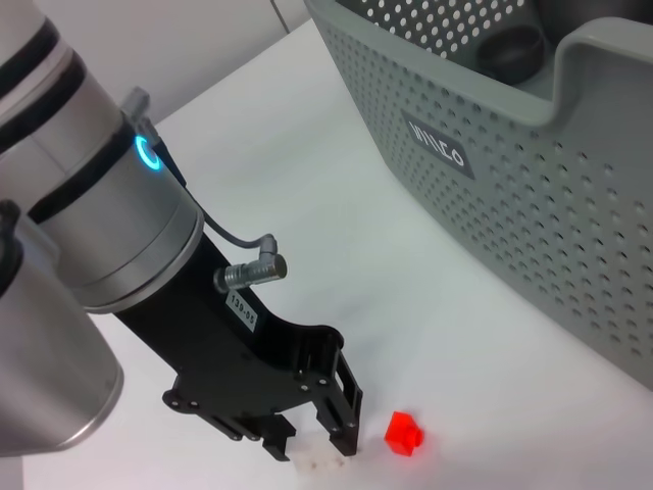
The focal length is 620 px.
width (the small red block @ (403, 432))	1.9 cm.
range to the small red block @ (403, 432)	30.0 cm.
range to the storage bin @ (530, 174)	22.9 cm.
